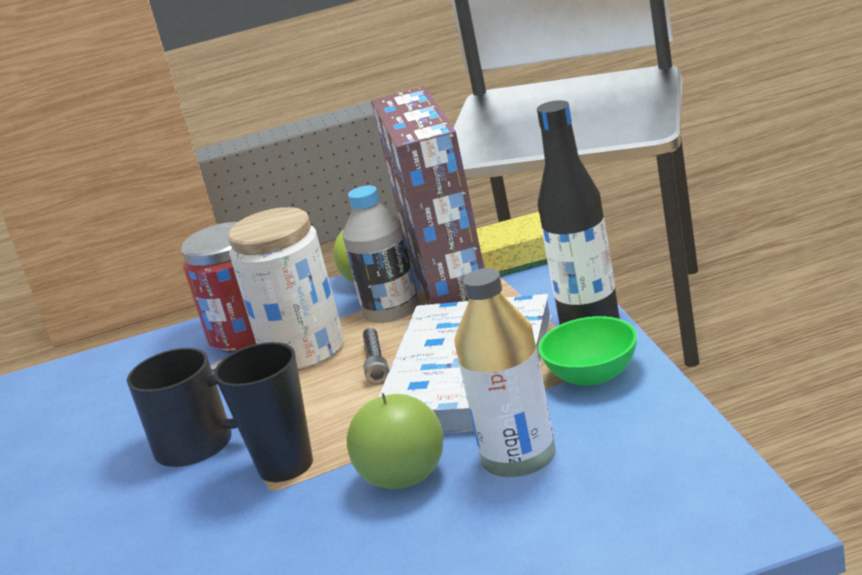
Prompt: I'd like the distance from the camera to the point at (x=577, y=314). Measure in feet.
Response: 4.0 ft.

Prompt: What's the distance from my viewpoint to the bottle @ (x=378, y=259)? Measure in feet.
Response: 4.4 ft.

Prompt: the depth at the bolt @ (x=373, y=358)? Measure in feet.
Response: 4.1 ft.

